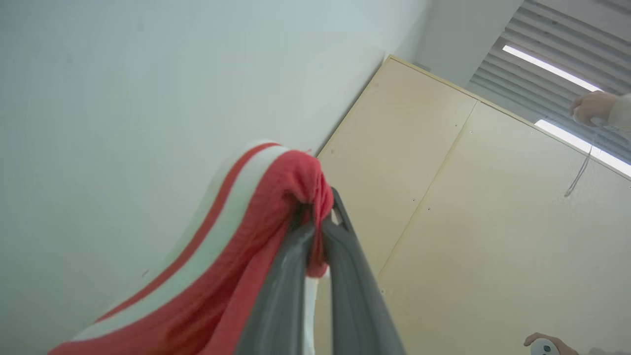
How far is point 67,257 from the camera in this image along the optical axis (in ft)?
1.69

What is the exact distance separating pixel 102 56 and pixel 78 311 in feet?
2.20

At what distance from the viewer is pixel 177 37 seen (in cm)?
46.6

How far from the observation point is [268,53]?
2.101 feet

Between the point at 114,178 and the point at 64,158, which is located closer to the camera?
the point at 64,158

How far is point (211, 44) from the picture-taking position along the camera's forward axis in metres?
0.52

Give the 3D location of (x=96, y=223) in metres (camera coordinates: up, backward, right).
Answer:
(-0.120, -0.534, -0.493)

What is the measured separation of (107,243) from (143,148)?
269 millimetres

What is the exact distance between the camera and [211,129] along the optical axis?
0.65 m

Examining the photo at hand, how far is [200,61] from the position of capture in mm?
528

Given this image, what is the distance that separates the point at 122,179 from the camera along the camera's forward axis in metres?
0.53

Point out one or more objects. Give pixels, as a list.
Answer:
- garment [236, 261]

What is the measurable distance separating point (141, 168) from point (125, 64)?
23.8 centimetres

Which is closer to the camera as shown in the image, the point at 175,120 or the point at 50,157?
the point at 50,157

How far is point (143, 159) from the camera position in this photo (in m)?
0.55

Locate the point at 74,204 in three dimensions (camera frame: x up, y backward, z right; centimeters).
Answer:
(-6.9, -47.1, -48.5)

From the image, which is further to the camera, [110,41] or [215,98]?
[215,98]

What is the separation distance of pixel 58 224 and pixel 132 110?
0.27 metres
